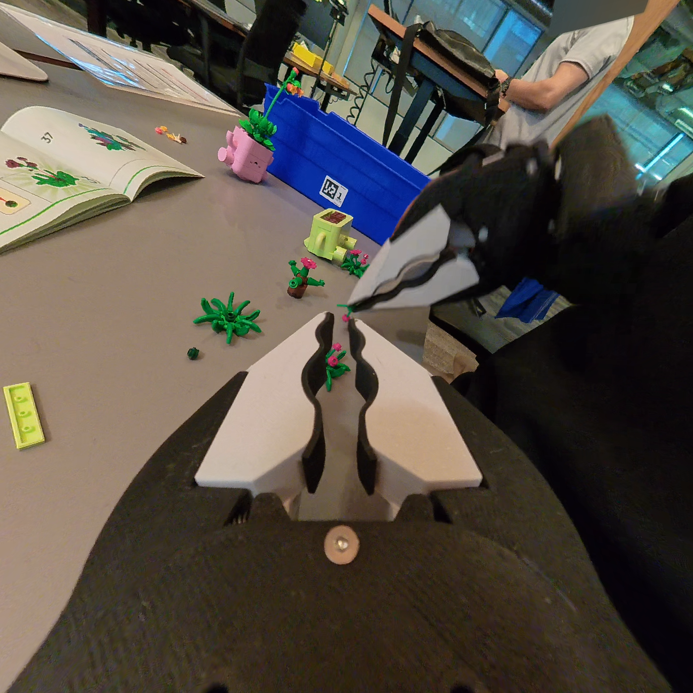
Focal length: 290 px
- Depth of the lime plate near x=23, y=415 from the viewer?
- The range from the camera to the lime plate near x=23, y=415 is 12.5 cm.
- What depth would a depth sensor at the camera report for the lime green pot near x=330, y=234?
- The photo places the lime green pot near x=330, y=234 at a depth of 33.6 cm.
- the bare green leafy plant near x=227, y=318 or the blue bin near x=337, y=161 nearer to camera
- Depth-wise, of the bare green leafy plant near x=227, y=318 and the blue bin near x=337, y=161, the nearer is the bare green leafy plant.
